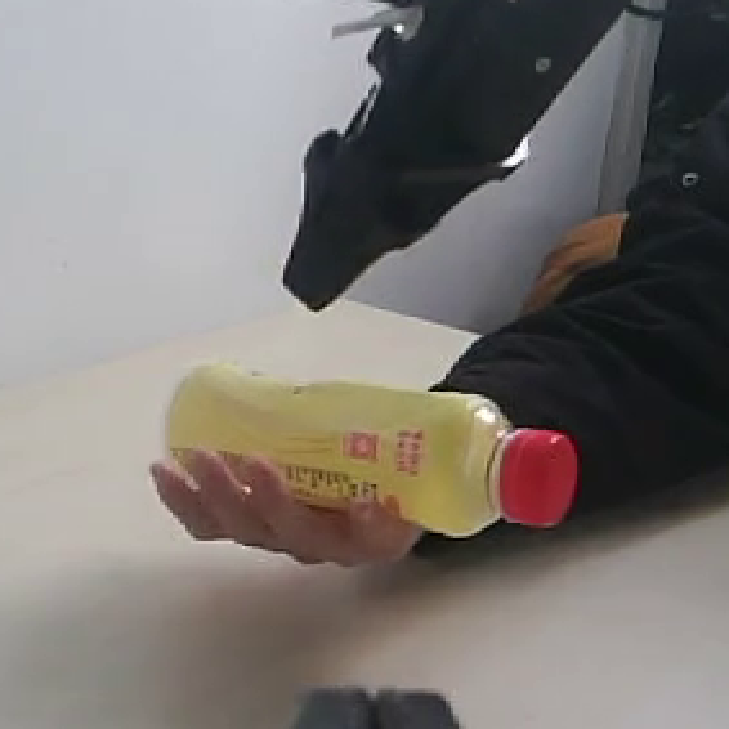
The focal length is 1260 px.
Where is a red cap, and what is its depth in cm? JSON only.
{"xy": [539, 457], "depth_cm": 47.4}
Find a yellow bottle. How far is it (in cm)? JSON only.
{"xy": [441, 457], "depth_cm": 48.2}
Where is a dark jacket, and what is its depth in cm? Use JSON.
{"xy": [660, 361], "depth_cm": 77.8}
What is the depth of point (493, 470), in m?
0.478
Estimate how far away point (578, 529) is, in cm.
72.9
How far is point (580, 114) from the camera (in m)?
1.448
